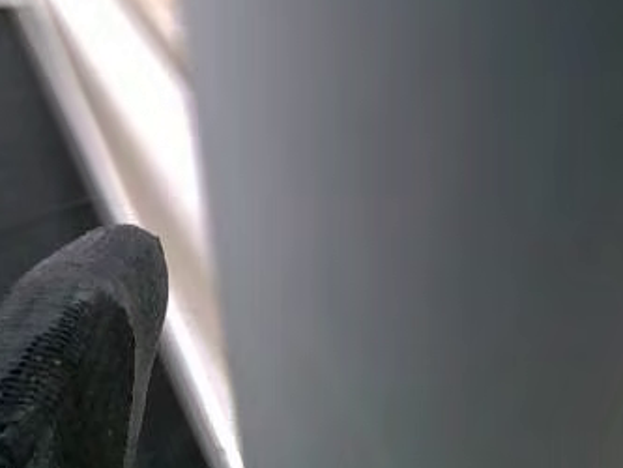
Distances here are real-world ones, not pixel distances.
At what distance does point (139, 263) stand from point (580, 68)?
2.45 inches

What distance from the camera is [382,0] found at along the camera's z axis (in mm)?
40

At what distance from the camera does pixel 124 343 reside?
0.082 meters

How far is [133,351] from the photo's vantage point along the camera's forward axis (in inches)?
3.32

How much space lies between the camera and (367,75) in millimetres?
43

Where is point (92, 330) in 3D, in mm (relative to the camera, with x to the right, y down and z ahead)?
(-21, 9, 75)

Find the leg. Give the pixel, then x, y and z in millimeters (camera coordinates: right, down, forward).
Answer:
(532, 186), at (13, -3, 45)

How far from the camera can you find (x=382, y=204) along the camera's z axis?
4.8cm

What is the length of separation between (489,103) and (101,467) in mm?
55

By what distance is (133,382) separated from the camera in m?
0.085

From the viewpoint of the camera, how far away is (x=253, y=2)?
1.96 inches

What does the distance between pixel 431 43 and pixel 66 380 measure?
0.047m

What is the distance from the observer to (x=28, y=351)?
0.225ft

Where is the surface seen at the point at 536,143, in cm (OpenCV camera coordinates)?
(1.3, -0.5, 4.3)
